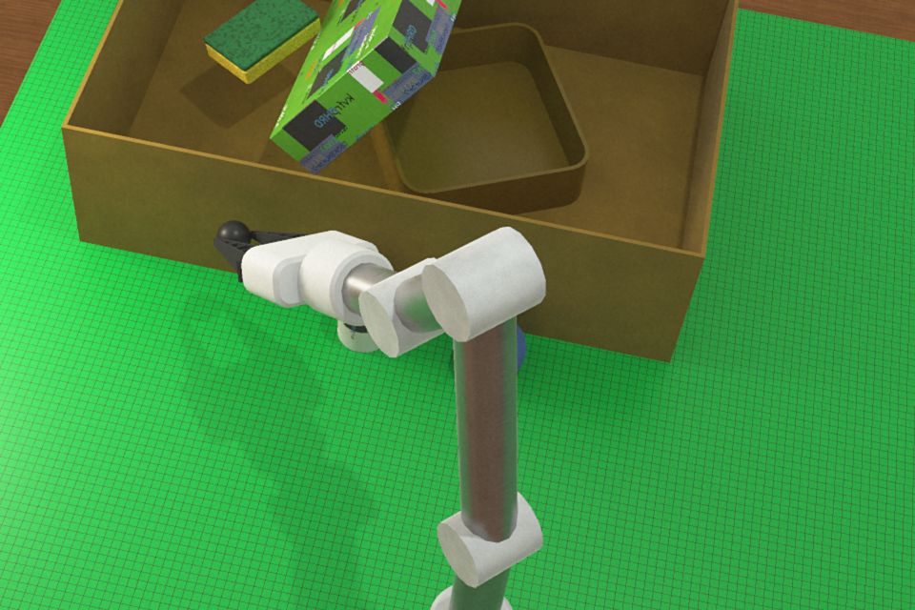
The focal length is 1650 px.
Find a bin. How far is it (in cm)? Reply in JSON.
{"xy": [487, 128], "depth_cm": 178.1}
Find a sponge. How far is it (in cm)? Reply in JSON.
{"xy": [262, 36], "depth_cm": 167.4}
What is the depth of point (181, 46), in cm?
181.9
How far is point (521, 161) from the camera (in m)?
1.76
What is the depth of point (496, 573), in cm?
127.1
